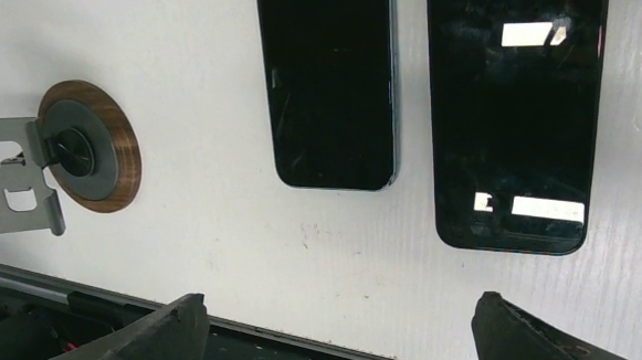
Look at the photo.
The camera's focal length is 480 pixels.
Hey, is the hand aimed at the phone located at (516, 24) to within about 4 centimetres? No.
What is the depth gap between the gripper fingertips and the phone located at (516, 24), along the approach direction only? 11.9 centimetres.
